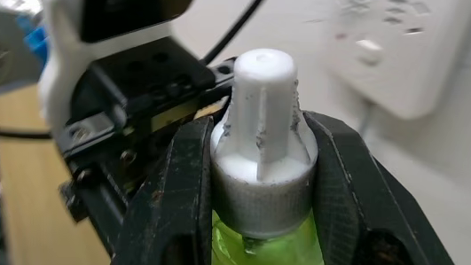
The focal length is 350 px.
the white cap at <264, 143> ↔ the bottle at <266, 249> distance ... 1.3 in
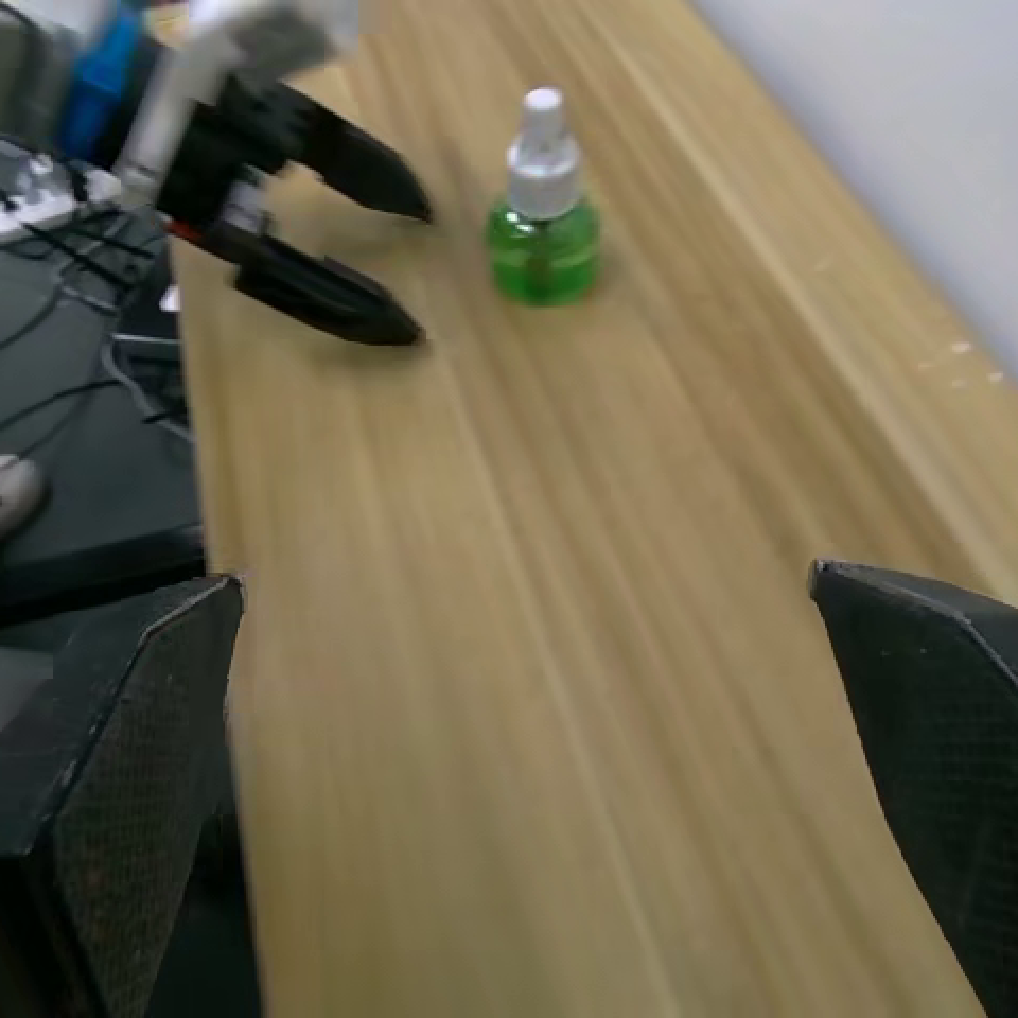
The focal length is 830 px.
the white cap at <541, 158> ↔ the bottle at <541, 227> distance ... 1.1 in
